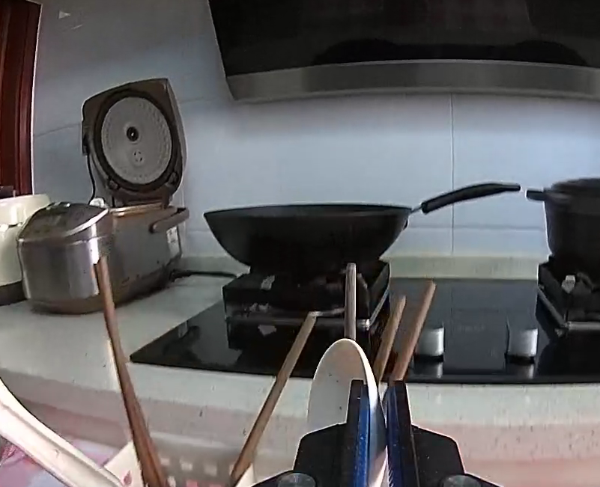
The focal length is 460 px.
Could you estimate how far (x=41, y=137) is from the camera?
1.20 meters

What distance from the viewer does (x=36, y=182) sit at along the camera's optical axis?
1.22 metres

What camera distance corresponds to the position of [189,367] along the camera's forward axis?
0.49 meters

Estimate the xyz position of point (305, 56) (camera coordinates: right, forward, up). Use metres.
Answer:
(0.002, 0.814, 0.348)

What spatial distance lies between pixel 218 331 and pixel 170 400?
0.18 m

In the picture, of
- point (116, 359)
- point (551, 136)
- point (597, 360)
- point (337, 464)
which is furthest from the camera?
point (551, 136)

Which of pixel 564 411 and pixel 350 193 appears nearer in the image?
pixel 564 411

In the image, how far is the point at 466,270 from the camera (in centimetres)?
86.4

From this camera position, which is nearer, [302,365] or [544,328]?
[302,365]

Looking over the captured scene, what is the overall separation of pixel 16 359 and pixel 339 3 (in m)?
0.76

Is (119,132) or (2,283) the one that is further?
(119,132)

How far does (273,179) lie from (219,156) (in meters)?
0.14

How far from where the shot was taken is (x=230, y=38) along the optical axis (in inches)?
32.30

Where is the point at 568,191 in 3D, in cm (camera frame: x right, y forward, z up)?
(35.0, 53.5, 7.6)

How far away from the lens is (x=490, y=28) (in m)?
0.69

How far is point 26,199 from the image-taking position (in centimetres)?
89.2

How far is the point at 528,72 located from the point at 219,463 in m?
0.79

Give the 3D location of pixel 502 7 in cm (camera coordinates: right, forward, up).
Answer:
(32.5, 66.3, 41.4)

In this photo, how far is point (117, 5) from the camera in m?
1.06

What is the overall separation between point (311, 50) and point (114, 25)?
2.050 ft

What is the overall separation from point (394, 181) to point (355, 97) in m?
0.19

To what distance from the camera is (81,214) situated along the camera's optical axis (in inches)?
28.64

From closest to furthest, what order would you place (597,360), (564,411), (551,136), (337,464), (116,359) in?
(337,464)
(116,359)
(564,411)
(597,360)
(551,136)
